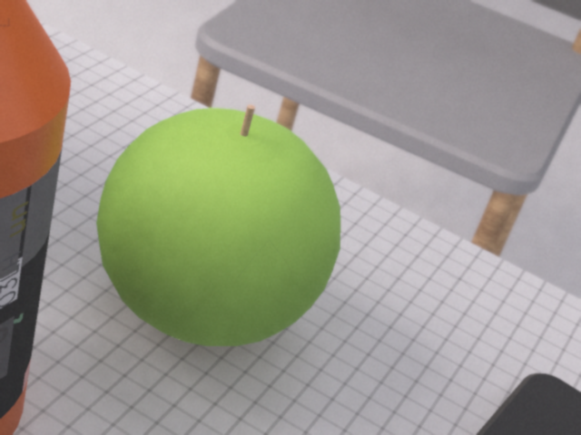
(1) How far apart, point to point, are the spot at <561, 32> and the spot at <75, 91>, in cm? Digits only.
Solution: 244.1
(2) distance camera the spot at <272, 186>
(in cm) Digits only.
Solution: 33.4
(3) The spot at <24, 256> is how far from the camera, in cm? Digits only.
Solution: 27.5
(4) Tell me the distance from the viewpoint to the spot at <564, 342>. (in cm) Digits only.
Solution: 42.2
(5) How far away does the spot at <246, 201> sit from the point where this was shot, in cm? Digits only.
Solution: 32.8
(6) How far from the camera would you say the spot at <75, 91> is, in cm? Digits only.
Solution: 47.9
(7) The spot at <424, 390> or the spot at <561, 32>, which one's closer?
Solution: spot at <424, 390>
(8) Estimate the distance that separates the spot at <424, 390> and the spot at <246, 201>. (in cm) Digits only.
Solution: 10.2
